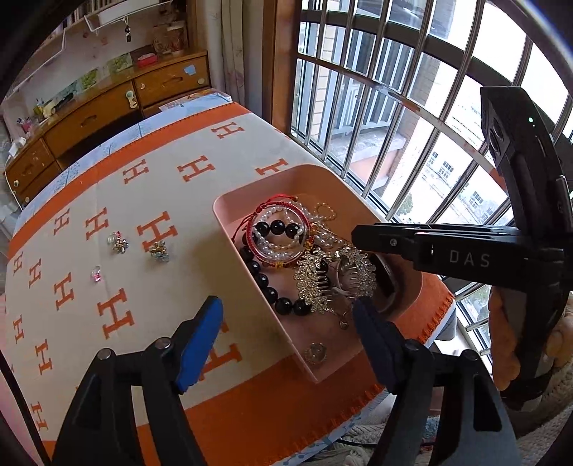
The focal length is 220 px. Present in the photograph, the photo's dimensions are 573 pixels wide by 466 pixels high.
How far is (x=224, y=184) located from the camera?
0.270 meters

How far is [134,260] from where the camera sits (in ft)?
0.682

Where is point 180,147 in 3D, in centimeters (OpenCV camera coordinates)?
(-17.6, -16.2, 31.6)

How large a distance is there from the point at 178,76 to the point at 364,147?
827 millimetres

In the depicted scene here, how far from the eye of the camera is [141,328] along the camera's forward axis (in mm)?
171

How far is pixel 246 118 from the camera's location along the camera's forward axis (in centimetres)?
36.5

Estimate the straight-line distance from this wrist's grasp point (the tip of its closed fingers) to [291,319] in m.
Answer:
0.064

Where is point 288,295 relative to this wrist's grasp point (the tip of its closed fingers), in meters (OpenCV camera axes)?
(0.003, 0.013, 0.065)

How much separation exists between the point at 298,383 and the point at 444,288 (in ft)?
0.634

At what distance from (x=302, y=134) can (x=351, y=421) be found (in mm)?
972

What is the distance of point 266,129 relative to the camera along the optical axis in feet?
1.131

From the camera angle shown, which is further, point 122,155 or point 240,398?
point 122,155

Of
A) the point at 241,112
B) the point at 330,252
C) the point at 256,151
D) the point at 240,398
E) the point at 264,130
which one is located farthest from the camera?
the point at 241,112

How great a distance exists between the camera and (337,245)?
0.222m

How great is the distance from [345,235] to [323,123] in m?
0.732

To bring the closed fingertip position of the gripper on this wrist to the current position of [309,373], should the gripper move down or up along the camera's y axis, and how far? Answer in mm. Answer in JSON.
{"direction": "down", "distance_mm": 48}

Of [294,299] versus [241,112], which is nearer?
[294,299]

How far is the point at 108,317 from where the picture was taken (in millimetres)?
171

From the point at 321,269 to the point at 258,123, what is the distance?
0.301 meters

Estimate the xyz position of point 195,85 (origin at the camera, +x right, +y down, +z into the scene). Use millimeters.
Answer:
(-403, -709, 745)

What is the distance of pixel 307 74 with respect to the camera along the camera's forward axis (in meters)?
0.693

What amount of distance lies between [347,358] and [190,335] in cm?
10.6

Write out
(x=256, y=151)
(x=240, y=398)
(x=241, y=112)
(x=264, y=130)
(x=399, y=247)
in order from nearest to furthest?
1. (x=399, y=247)
2. (x=240, y=398)
3. (x=256, y=151)
4. (x=264, y=130)
5. (x=241, y=112)

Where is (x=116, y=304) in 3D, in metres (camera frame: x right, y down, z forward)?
(-0.182, 0.066, 0.179)

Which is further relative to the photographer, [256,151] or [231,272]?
[256,151]

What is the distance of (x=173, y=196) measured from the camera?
0.845 ft

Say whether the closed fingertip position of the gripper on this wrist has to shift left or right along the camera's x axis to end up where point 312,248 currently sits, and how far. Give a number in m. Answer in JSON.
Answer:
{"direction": "right", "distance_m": 0.025}
